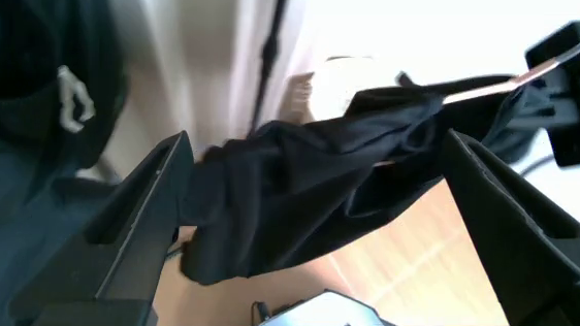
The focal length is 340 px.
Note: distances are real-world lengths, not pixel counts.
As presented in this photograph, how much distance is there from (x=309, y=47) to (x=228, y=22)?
356 mm

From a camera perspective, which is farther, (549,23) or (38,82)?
(549,23)

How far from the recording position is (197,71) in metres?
0.835

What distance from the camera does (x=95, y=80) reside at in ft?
1.614

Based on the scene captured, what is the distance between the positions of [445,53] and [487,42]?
0.167 meters

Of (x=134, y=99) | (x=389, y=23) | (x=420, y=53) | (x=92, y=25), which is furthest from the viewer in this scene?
(x=420, y=53)

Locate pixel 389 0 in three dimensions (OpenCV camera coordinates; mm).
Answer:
(301, -492, 995)

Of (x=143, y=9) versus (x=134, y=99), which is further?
(x=134, y=99)

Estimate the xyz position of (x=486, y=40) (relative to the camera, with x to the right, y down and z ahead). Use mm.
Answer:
(828, -517, 1383)

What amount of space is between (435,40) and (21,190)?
1435mm

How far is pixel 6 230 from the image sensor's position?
43.1cm

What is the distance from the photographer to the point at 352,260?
4.254ft

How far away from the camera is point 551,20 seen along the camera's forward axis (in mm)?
1160

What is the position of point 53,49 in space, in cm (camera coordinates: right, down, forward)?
(-23.5, -11.3, 32.8)

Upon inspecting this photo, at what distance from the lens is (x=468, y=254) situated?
1.402m

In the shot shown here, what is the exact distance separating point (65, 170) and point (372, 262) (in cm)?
111.3

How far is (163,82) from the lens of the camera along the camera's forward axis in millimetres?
747

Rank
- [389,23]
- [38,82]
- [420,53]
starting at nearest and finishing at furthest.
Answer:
1. [38,82]
2. [389,23]
3. [420,53]

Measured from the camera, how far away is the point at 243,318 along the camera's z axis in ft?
3.702

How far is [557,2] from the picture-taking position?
112.6cm

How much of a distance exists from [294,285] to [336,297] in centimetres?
26.0

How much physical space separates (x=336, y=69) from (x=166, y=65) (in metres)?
0.722

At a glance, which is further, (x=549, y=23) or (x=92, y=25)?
(x=549, y=23)
